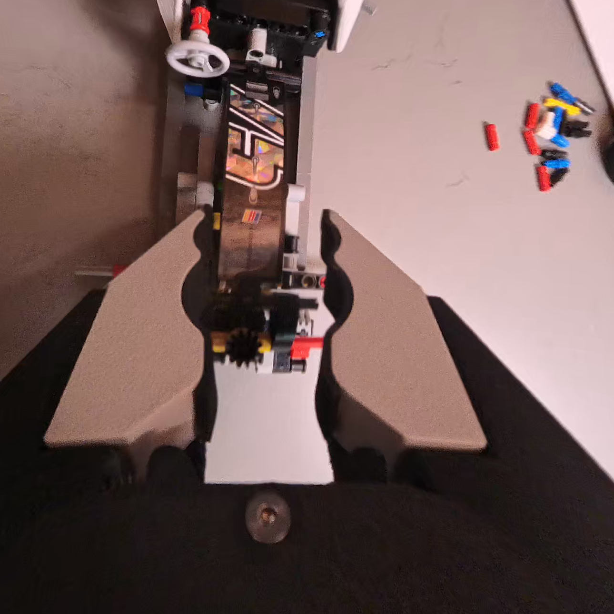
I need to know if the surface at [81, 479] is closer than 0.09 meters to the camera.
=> yes
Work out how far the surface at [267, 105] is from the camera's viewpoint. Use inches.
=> Its depth is about 5.6 inches.
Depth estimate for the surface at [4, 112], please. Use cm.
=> Roughly 14.8 centimeters.
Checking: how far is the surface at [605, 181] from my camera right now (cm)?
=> 25.8 centimeters.
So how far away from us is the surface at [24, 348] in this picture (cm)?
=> It's 16.5 centimeters away.
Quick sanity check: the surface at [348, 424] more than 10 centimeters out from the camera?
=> no
